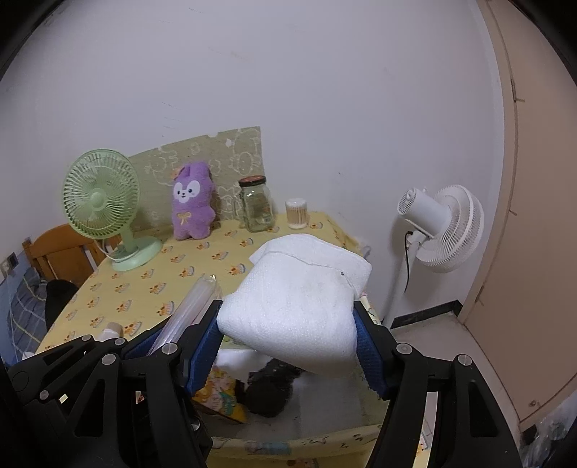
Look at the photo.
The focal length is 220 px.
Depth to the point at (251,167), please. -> 620 millimetres
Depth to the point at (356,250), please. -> 735 millimetres
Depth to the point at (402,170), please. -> 642 millimetres
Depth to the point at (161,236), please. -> 626 millimetres
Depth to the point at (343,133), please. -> 582 millimetres
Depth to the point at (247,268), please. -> 441 millimetres
